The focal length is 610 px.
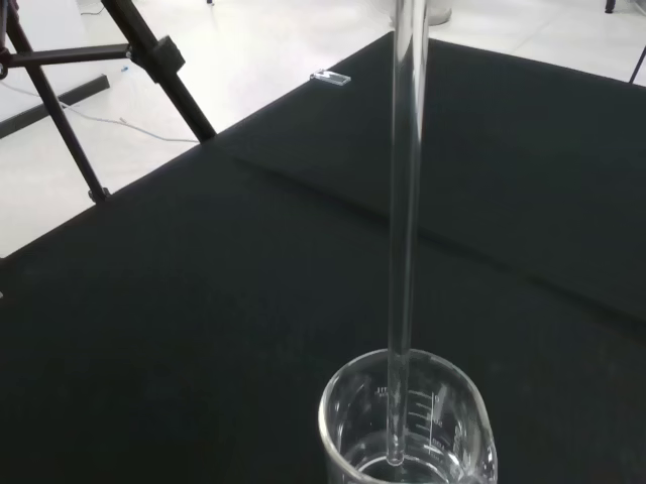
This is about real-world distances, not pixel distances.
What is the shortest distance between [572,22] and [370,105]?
215.9 centimetres

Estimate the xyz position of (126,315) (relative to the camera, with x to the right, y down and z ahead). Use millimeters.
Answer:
(-139, 51, 433)

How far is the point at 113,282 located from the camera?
1.507 ft

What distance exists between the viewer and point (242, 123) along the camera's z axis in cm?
63.5

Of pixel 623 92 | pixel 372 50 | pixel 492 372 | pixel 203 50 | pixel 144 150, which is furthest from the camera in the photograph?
pixel 203 50

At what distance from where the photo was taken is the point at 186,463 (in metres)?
0.342

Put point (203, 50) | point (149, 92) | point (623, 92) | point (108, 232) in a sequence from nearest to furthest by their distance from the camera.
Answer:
point (108, 232)
point (623, 92)
point (149, 92)
point (203, 50)

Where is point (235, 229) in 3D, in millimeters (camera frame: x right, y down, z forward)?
(-73, -11, 499)

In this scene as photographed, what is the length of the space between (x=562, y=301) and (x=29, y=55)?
540mm

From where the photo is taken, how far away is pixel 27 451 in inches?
13.94

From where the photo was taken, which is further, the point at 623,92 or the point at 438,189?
the point at 623,92

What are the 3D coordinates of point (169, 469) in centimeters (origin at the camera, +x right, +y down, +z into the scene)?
(-8.6, 12.4, 34.0)

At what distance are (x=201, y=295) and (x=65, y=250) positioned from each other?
0.131 meters

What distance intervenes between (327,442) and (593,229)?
32.2 cm

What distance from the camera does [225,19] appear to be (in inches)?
106.13

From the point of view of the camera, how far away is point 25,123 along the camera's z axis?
2050mm

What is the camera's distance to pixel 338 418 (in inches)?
10.55

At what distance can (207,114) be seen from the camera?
2054 millimetres

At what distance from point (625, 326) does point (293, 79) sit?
1956mm

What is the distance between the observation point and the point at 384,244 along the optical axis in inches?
18.66

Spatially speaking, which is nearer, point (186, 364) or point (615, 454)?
point (615, 454)

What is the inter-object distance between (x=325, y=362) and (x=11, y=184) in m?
1.694

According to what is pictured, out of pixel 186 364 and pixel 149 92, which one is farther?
pixel 149 92
